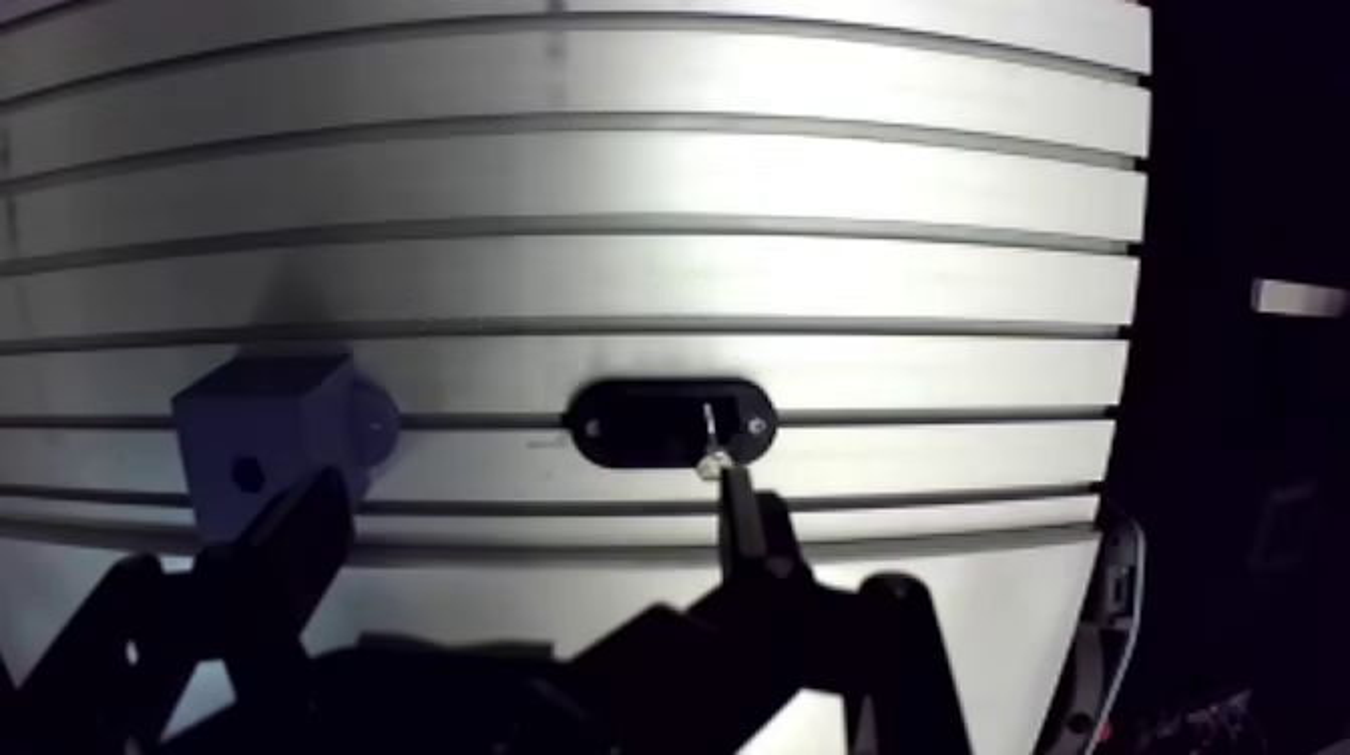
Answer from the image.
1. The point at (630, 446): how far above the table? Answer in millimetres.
16
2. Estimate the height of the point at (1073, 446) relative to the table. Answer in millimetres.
0
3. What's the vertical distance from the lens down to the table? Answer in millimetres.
371
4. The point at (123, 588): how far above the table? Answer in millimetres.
271
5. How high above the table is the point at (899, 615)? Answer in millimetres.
278
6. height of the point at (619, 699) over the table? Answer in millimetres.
296
